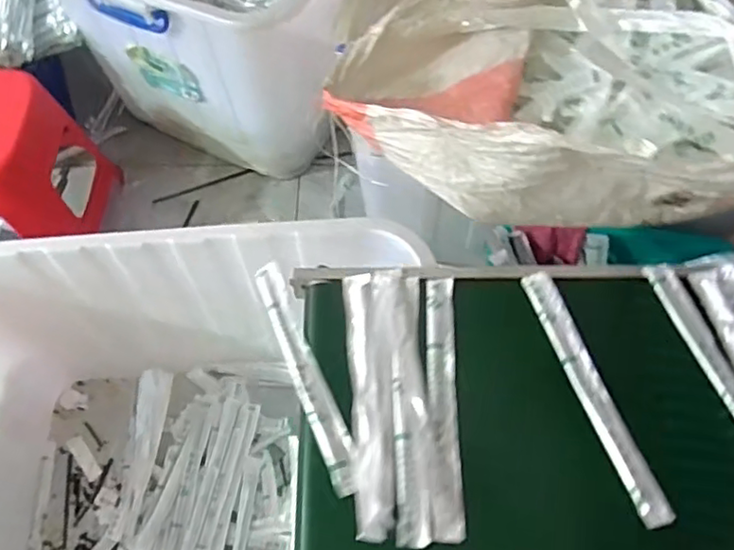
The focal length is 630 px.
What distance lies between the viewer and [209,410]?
1081mm

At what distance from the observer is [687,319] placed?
70.8 centimetres

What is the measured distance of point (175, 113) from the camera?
51.74 inches

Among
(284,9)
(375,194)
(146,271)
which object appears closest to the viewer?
(146,271)

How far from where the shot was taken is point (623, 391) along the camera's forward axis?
66.6 centimetres

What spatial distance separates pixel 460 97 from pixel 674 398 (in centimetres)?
41.8

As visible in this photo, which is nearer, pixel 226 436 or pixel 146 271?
pixel 146 271

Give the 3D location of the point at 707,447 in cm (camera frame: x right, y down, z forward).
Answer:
(33.3, 17.0, 63.2)

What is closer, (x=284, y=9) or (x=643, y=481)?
(x=643, y=481)

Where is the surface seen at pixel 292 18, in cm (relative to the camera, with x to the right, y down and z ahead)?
(-11.9, -41.1, 100.3)

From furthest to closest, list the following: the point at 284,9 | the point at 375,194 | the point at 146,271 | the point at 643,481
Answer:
the point at 375,194 → the point at 284,9 → the point at 146,271 → the point at 643,481

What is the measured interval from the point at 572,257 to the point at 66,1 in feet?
3.45

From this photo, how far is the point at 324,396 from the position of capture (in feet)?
2.17

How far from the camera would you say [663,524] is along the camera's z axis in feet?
1.95

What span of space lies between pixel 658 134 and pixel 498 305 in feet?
0.87

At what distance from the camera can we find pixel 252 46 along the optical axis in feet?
3.38

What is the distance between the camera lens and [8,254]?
2.641 ft

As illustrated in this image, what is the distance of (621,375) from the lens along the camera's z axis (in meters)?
0.67

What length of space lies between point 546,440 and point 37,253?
0.67 meters

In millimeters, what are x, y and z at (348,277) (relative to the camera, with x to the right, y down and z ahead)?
(-22, 3, 730)

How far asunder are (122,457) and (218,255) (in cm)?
47.3

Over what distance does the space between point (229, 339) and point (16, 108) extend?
0.54m
